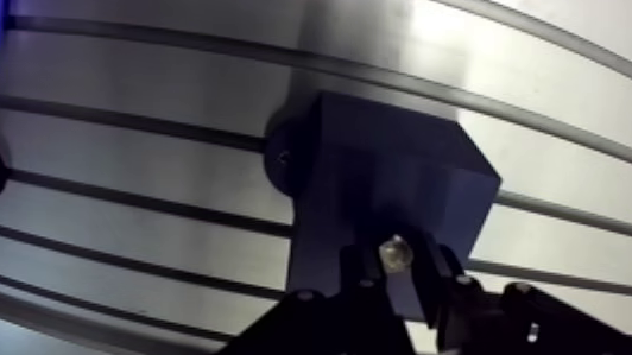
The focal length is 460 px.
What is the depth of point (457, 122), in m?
0.232
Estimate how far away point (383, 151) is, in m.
0.169
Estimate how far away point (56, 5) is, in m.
0.200
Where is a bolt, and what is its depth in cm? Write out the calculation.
Location: (393, 254)
Opposite edges: (393, 235), (398, 272)
Size in pixels = √((398 - 393)² + (272 - 235)²) = 37 px
True size ≈ 1.5 cm
Distance = focal length × true size / size in pixels = 460 × 1.5 / 37 = 18.6 cm
